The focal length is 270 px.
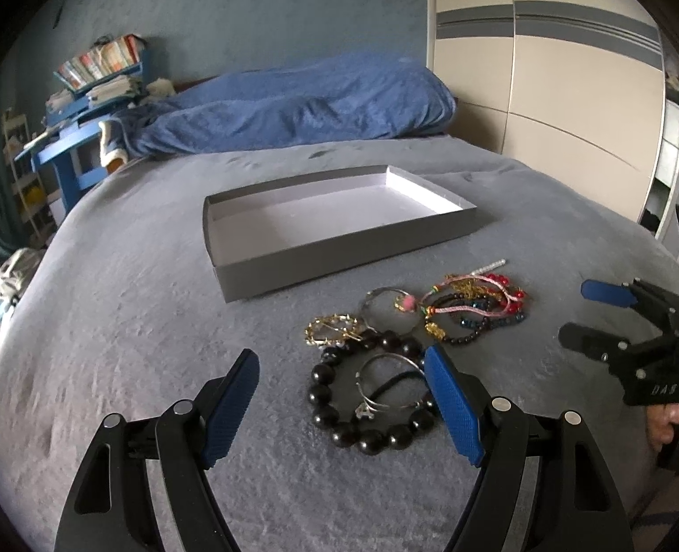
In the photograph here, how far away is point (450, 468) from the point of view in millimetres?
108

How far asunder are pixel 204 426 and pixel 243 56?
182.9 centimetres

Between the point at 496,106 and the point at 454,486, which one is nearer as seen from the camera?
the point at 454,486

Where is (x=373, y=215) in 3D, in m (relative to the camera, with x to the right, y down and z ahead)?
(0.043, -0.077, 0.341)

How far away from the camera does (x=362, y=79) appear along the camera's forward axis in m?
0.881

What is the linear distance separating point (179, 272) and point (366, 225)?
21.6cm

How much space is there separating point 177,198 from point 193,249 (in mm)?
231

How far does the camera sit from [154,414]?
131 mm

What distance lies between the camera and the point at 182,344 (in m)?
0.179

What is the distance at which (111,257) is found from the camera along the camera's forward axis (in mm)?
278

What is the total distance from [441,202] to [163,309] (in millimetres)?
350

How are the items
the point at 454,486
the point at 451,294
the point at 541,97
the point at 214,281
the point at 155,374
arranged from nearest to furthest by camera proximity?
the point at 454,486, the point at 155,374, the point at 451,294, the point at 214,281, the point at 541,97

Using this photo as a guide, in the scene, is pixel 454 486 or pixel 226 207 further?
pixel 226 207

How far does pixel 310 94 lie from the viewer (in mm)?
882

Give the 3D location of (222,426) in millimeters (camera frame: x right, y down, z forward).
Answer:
(-36, 45, 68)

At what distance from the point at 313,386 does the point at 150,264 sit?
0.252m

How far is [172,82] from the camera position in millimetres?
1094

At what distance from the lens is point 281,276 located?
0.216 meters

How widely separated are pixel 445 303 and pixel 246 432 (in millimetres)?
177

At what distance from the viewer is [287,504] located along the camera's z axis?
3.84 inches

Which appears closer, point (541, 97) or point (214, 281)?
point (214, 281)

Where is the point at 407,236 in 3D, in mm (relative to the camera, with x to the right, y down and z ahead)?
(65, -38, 257)

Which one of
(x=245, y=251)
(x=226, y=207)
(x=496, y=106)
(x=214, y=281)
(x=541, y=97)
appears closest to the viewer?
(x=214, y=281)
